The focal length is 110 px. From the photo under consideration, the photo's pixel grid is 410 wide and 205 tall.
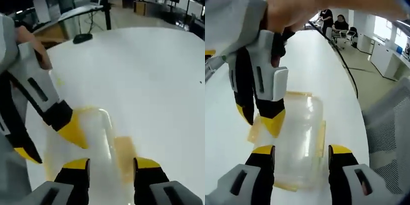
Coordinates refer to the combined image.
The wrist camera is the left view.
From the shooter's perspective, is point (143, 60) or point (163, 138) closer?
point (163, 138)

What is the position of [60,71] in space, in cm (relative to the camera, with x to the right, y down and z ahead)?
(-14.9, -11.0, 34.6)

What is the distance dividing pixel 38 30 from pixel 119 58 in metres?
2.061

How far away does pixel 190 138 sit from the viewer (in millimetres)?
167

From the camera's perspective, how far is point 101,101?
9.97 inches

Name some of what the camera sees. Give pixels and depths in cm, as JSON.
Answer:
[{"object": "container", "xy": [94, 150], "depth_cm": 19.5}]

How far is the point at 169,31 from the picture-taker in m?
0.481

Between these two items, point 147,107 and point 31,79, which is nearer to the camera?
point 31,79

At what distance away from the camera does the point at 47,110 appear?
90mm

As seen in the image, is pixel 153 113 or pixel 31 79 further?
pixel 153 113

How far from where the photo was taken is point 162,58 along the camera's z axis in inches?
12.46

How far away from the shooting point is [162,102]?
8.95 inches

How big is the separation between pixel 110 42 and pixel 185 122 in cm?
41.4

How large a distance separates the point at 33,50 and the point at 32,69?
1.8cm

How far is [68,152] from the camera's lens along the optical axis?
19.9cm

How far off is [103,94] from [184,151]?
0.769ft

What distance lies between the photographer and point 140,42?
39.2 centimetres

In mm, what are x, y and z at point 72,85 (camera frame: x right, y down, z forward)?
(-89, -51, 298)
